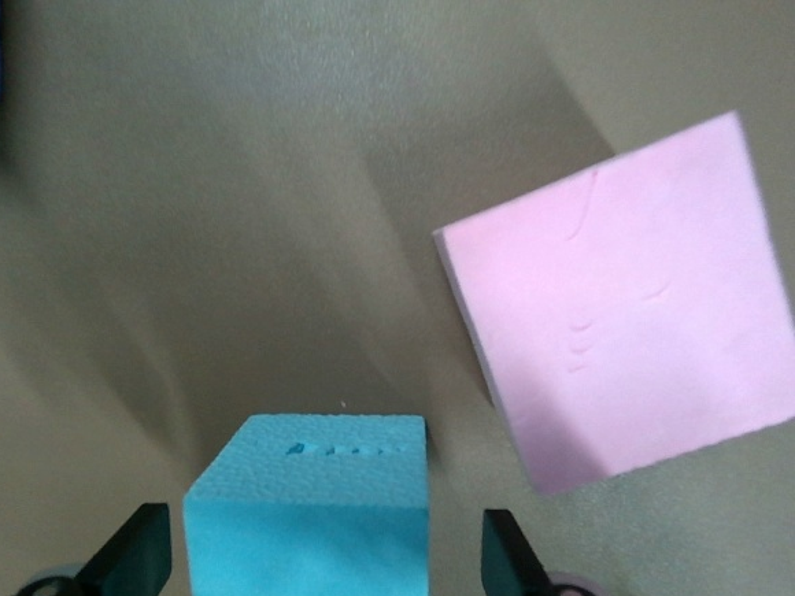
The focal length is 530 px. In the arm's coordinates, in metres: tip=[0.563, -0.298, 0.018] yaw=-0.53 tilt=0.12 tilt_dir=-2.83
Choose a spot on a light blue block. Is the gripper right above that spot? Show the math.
Light blue block: at (310, 528)
Where the gripper would land: (327, 535)
Offset right in the image ~ 0.002 m
Offset up in the image ~ 0.024 m
Image right, in the arm's axes = (cos(yaw), sin(yaw)) = (cos(-0.53), sin(-0.53)) = (0.863, -0.506)
Image up, in the arm's axes = (-sin(yaw), cos(yaw)) = (0.506, 0.863)
Move = offset right * image right + offset up * image up = 0.002 * (0.863, -0.506) + 0.024 * (0.506, 0.863) = (0.014, 0.020) m
New position = tip + move = (0.563, -0.298) + (0.014, 0.020) = (0.577, -0.278) m
Length of the move = sqrt(0.014**2 + 0.020**2) = 0.024 m
Lined up (within 0.02 m)? 0.024 >= 0.02, so no
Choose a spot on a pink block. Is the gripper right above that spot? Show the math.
Pink block: at (624, 336)
Where the gripper would land: (327, 535)
Offset right in the image ~ 0.070 m
Offset up in the image ~ 0.069 m
Image right, in the arm's axes = (cos(yaw), sin(yaw)) = (cos(-0.53), sin(-0.53)) = (0.863, -0.506)
Image up, in the arm's axes = (-sin(yaw), cos(yaw)) = (0.506, 0.863)
Move = offset right * image right + offset up * image up = 0.070 * (0.863, -0.506) + 0.069 * (0.506, 0.863) = (0.095, 0.024) m
New position = tip + move = (0.563, -0.298) + (0.095, 0.024) = (0.658, -0.274) m
Length of the move = sqrt(0.095**2 + 0.024**2) = 0.098 m
Lined up (within 0.02 m)? 0.098 >= 0.02, so no
